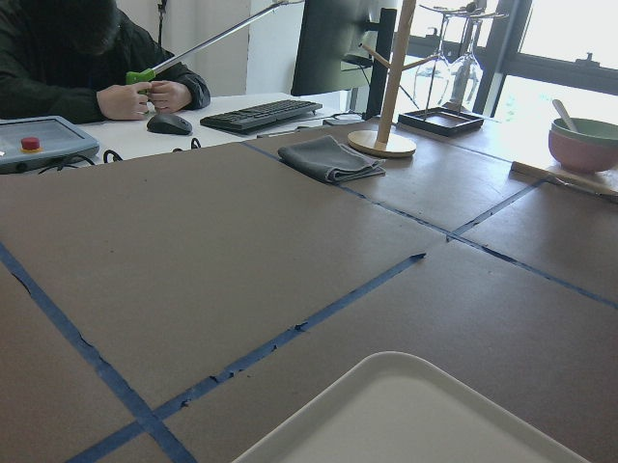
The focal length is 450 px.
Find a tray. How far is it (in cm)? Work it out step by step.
Pixel: (440, 121)
Opposite edges: (404, 113), (476, 128)
Span in the image = √((476 - 404)² + (128 - 113)²) = 74 px
Actual span ≈ 17.2 cm
Distance from the camera = focal length · actual span / span in the image = 450 · 17.2 / 74 = 104.6 cm
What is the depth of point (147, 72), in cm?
117.2
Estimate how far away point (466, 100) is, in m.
1.117
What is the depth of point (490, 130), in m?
1.076
